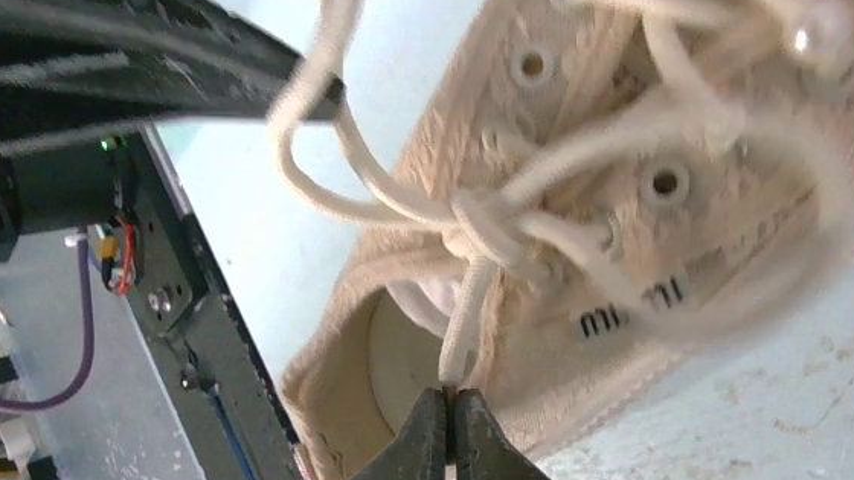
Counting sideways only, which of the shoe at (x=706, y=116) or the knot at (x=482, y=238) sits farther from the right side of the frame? The knot
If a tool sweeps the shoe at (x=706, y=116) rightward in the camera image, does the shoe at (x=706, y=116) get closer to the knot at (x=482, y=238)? No
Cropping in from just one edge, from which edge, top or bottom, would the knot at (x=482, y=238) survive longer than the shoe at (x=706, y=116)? Top
